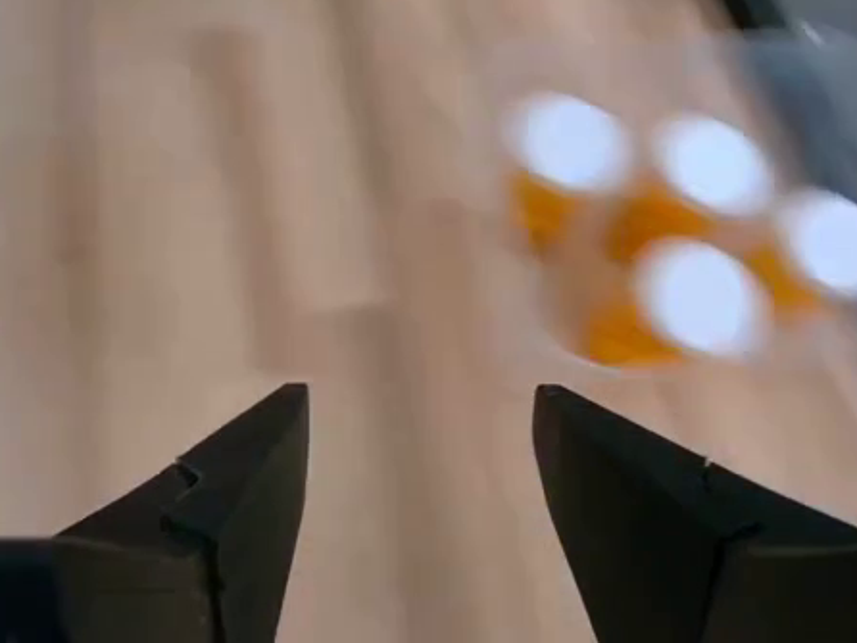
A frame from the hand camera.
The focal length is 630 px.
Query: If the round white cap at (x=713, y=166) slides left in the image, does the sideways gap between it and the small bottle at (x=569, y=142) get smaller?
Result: yes
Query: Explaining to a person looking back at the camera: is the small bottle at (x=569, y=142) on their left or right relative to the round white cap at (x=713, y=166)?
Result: right
